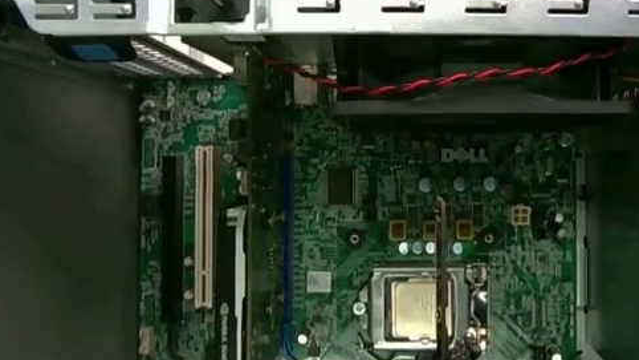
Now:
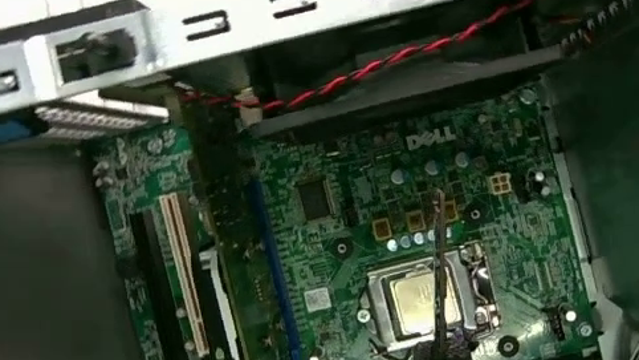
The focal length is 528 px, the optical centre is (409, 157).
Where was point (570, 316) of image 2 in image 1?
[556, 359]
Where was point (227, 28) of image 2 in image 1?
[336, 9]
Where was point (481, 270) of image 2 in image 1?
[482, 293]
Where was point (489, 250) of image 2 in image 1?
[494, 276]
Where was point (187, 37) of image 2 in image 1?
[298, 9]
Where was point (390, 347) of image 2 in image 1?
[376, 344]
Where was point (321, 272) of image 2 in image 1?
[329, 257]
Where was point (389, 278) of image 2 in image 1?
[392, 278]
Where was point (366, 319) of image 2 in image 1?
[361, 312]
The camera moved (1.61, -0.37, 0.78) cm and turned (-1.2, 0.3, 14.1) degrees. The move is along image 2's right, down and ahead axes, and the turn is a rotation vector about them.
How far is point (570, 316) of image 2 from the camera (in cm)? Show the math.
In image 1: (556, 359)
Lens distortion: small
With the camera's turn undone = (556, 359) rotated by (1.2, -0.3, -14.1) degrees = (595, 305)
Disparity in x = 595 - 570 = 25 px
Pixels from centre = 595 - 409 = 186 px
Depth = (focal length * move right - pixels from centre * move ahead) / disparity = (528 * 1.61 - 186 * 0.78) / 25 = (850.08 - 145.08) / 25 = 705 / 25 = 28.2 cm
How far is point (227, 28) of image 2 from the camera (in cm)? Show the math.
In image 1: (336, 9)
Lens distortion: small
With the camera's turn undone = (336, 9) rotated by (1.2, -0.3, -14.1) degrees = (297, 20)
Disparity in x = 297 - 227 = 70 px
Pixels from centre = 297 - 409 = -112 px
Depth = (focal length * move right - pixels from centre * move ahead) / disparity = (528 * 1.61 - (-112) * 0.78) / 70 = (850.08 - (-87.36)) / 70 = 937.44 / 70 = 13.4 cm
